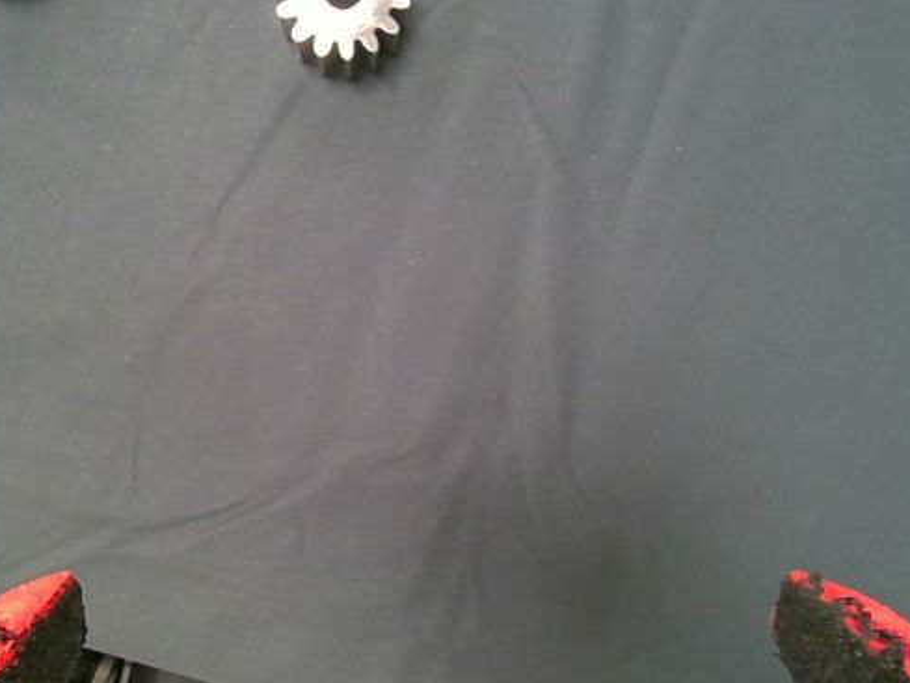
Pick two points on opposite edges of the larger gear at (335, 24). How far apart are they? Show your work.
Actual size ≈ 4.6 cm
Edges: (283, 24), (402, 24)
Size in pixels = 402 - 283 = 119 px
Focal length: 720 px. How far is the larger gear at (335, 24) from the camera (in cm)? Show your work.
Distance from the camera = focal length * actual size / size in pixels = 720 * 4.6 / 119 = 27.8 cm
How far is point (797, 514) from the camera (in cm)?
34.2
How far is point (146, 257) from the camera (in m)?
0.31
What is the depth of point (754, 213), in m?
0.31
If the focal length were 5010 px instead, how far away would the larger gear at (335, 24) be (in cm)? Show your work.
Distance from the camera = focal length * actual size / size in pixels = 5010 * 4.6 / 119 = 193.7 cm
